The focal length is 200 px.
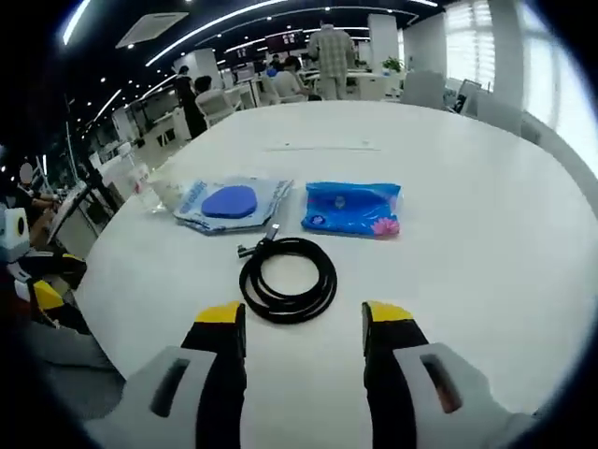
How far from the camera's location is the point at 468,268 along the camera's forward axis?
18.0cm

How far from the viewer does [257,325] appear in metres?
0.18

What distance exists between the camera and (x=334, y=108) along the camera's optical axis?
0.72 meters

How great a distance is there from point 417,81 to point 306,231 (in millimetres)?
2180

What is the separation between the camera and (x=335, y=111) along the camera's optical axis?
2.253 feet

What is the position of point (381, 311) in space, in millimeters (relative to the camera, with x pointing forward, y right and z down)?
(90, 42, 47)

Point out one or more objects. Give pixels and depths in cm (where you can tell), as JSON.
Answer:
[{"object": "bench", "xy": [466, 207], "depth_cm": 25.2}, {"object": "black coiled cable", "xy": [288, 278]}, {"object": "clear pouch", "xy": [231, 203]}, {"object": "bright blue tissue pack", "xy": [352, 209], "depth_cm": 26.6}]

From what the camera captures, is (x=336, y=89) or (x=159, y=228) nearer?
(x=159, y=228)

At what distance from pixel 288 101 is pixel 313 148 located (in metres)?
2.25

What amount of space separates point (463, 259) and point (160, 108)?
6.31m

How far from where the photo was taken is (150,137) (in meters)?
3.87

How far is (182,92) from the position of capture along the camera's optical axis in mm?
2216

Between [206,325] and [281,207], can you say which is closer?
[206,325]

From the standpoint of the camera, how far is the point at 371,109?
687 millimetres

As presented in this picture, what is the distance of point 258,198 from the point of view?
323mm

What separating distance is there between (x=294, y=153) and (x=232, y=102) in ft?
8.75

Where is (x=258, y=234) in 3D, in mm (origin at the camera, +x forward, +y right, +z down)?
(277, -63, 18)
